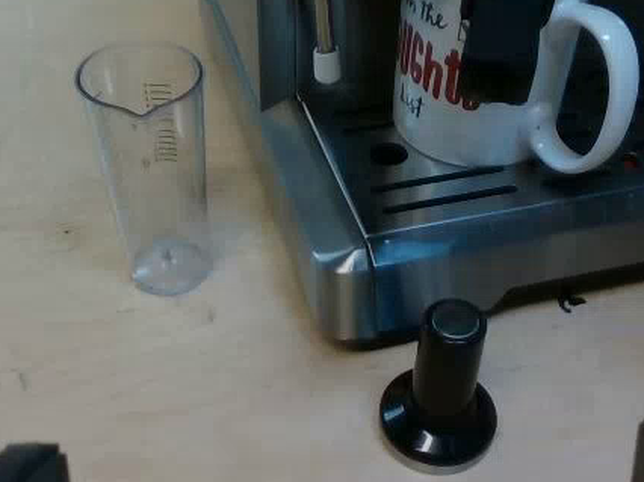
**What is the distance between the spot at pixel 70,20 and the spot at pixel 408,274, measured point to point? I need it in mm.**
353 mm

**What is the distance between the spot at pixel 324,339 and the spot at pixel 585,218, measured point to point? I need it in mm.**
130 mm

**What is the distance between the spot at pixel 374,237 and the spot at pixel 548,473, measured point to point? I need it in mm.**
122 mm

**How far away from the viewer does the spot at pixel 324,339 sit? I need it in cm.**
42.4 cm

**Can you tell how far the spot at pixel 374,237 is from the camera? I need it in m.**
0.394 m

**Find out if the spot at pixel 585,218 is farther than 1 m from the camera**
no

